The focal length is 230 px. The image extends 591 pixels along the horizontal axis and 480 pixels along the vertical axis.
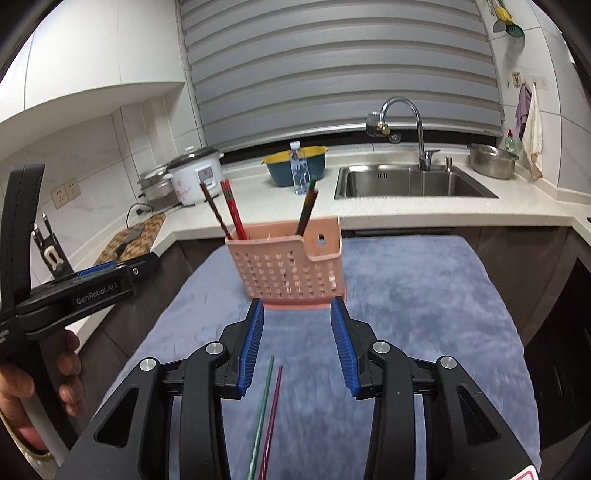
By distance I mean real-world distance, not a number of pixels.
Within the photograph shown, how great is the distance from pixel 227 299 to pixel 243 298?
38mm

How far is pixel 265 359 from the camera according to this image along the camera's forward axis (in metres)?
0.32

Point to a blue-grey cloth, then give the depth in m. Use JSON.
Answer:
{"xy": [424, 295], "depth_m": 0.351}

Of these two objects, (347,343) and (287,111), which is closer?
(347,343)

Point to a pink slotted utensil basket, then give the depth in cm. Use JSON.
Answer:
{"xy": [288, 266], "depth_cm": 36.0}

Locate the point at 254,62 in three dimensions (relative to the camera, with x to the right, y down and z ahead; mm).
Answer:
(-216, -947, 864)

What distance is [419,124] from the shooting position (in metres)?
0.75

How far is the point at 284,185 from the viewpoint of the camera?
34.76 inches

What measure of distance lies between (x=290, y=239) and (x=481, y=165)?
37.84 inches

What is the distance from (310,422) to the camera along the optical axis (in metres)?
0.22

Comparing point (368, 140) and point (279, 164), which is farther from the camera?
point (368, 140)

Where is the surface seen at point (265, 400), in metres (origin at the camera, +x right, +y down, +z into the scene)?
(-0.043, 0.206, 0.258)

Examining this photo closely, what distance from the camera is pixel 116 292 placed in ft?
0.34

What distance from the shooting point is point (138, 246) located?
2.055ft

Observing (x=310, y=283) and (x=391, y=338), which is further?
(x=310, y=283)

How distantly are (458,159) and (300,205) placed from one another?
34.32 inches

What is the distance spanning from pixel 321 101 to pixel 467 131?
0.77 meters

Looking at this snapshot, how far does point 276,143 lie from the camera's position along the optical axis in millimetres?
1135

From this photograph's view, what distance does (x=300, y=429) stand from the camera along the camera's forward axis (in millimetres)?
217
